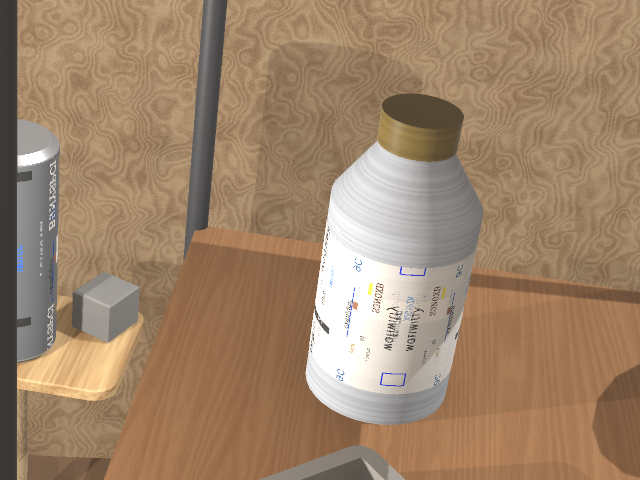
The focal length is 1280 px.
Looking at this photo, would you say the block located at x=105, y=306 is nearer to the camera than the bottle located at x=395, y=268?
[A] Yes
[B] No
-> [B]
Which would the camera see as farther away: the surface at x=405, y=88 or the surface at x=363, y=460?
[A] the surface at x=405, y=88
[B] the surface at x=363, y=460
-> [A]
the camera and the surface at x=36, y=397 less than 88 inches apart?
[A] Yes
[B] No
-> [A]
